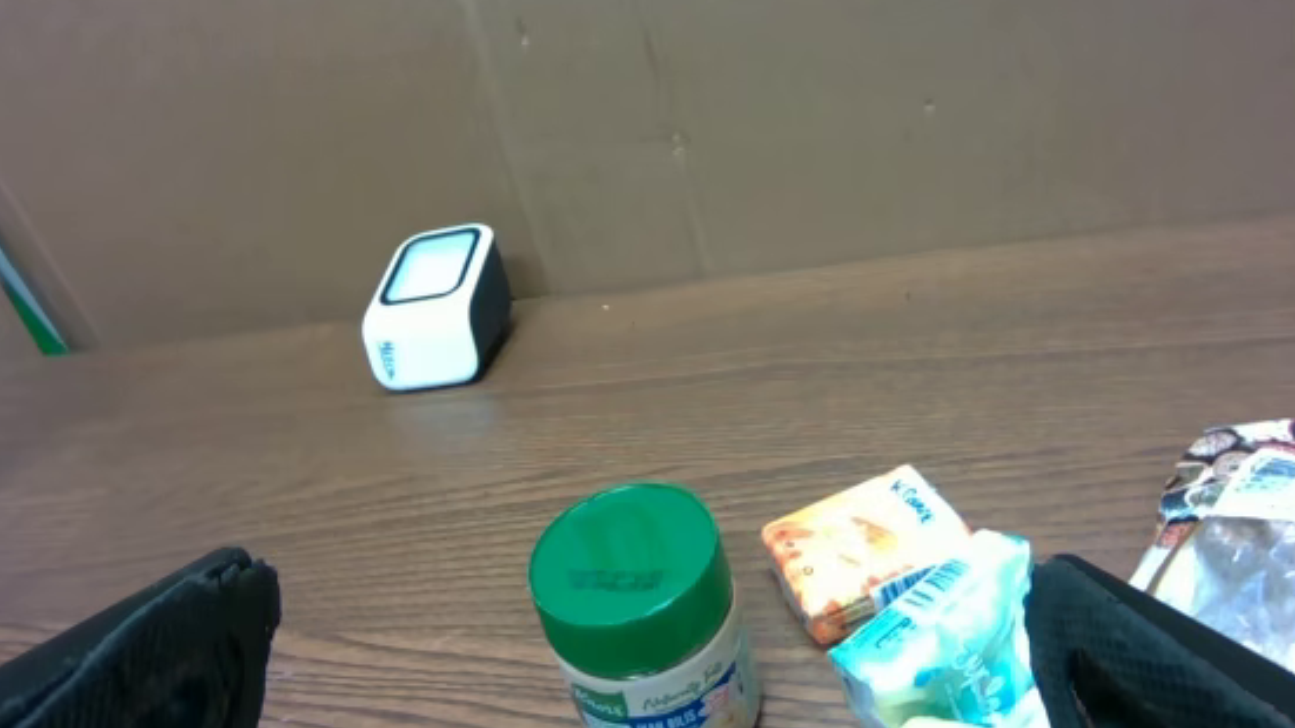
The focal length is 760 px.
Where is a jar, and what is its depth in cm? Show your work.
Position in the image: (633, 585)
Edge pixels: (550, 645), (734, 598)
Size in pixels = √((734 - 550)² + (645 - 598)²) = 190 px
Real size ≈ 6.1 cm
Depth = focal length · real size / size in pixels = 760 · 6.1 / 190 = 24.4 cm
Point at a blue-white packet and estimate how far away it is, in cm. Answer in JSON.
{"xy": [931, 663], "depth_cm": 23.4}
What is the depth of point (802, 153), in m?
0.59
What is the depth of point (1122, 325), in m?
0.45
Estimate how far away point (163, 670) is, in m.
0.07
